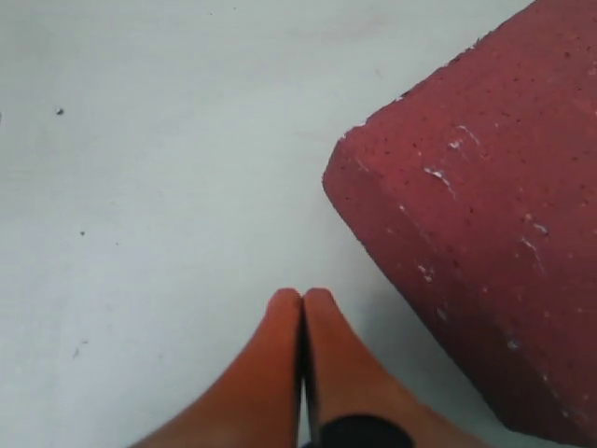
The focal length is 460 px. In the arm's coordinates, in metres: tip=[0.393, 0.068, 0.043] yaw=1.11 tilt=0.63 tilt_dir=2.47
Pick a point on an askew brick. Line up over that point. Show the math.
Askew brick: at (463, 186)
Going straight down, the gripper lands at: (277, 325)
Error right in the picture ~ 0.054 m
Error up in the picture ~ 0.044 m
Picture right, in the arm's axes = (cos(yaw), sin(yaw)) = (cos(1.11), sin(1.11)) = (0.445, 0.896)
Picture up, in the arm's axes = (-sin(yaw), cos(yaw)) = (-0.896, 0.445)
Move = error right * picture right + error up * picture up = 0.054 * (0.445, 0.896) + 0.044 * (-0.896, 0.445) = (-0.015, 0.068) m
New position = tip + move = (0.393, 0.068) + (-0.015, 0.068) = (0.378, 0.136) m
Length of the move = sqrt((-0.015)**2 + 0.068**2) = 0.070 m
Lined up to begin with (within 0.02 m)? 0.070 >= 0.02, so no
